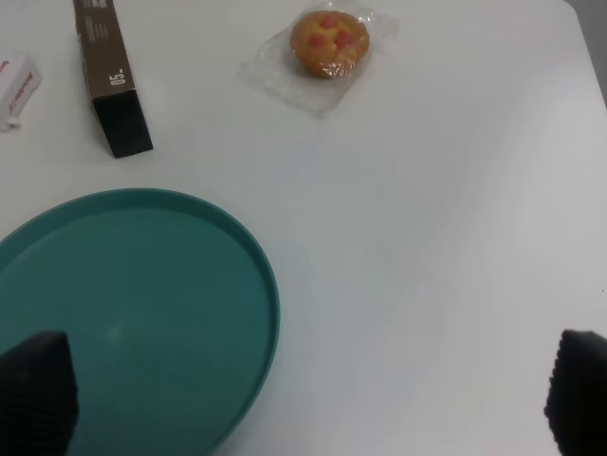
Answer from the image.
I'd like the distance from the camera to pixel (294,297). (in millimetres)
416mm
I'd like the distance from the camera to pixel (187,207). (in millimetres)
451mm
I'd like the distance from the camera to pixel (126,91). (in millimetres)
443mm
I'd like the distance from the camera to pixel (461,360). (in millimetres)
387mm
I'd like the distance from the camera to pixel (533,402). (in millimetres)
370mm
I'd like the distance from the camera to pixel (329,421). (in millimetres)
365mm
